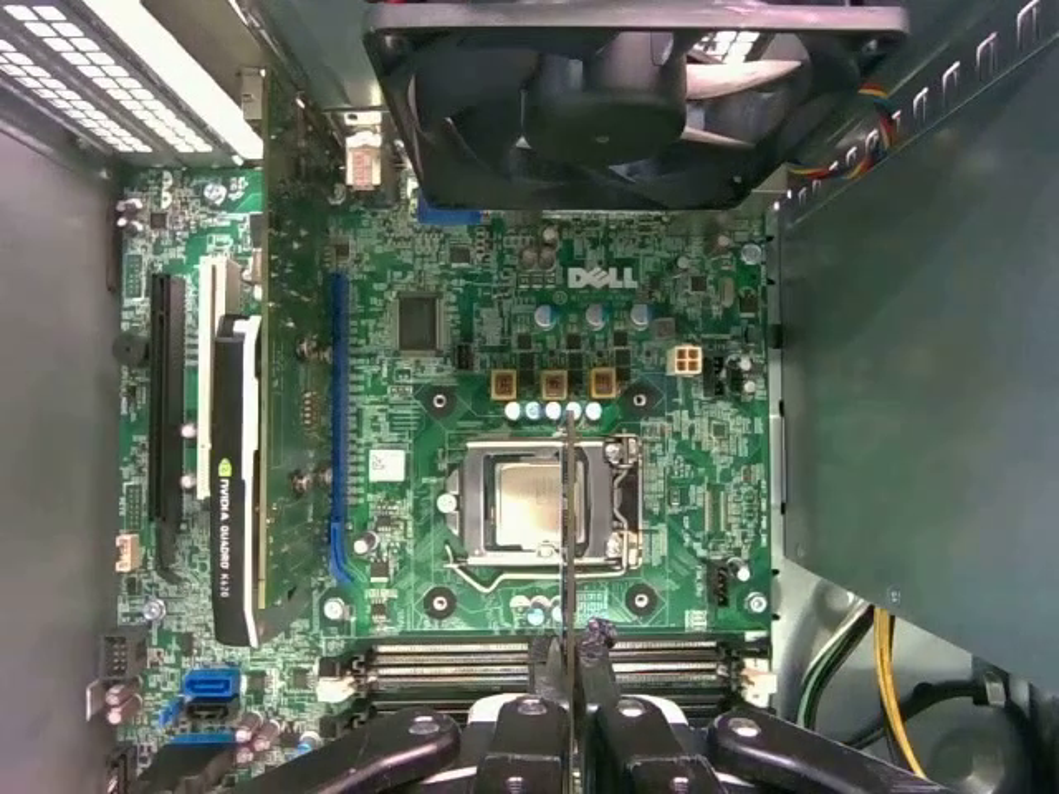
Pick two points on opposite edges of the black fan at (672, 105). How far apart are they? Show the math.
Actual size ≈ 9.4 cm
Edges: (389, 105), (839, 105)
Apparent size = 839 − 389 = 450 px
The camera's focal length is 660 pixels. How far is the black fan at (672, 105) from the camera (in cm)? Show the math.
Depth = focal length × actual size / apparent size = 660 × 9.4 / 450 = 13.8 cm
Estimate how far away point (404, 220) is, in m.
0.248
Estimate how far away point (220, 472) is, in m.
0.174
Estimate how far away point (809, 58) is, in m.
0.125
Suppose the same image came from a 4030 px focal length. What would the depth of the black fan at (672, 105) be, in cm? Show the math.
Depth = focal length × actual size / apparent size = 4030 × 9.4 / 450 = 84.2 cm
